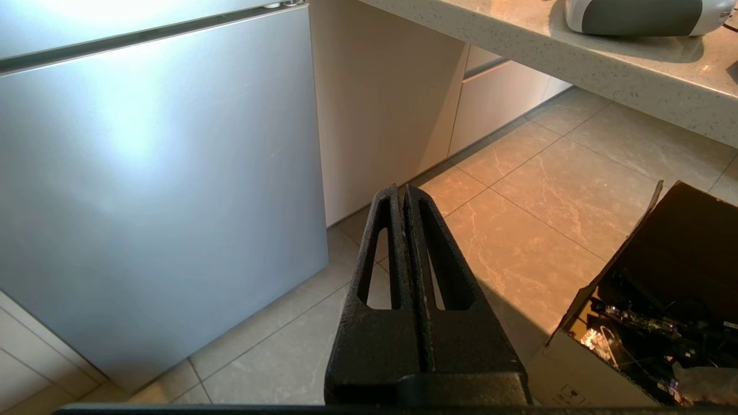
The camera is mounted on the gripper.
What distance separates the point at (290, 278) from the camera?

approx. 1087 mm

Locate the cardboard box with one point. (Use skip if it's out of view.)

(652, 300)

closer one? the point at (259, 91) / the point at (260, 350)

the point at (259, 91)

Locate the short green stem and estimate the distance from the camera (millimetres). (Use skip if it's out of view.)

skip

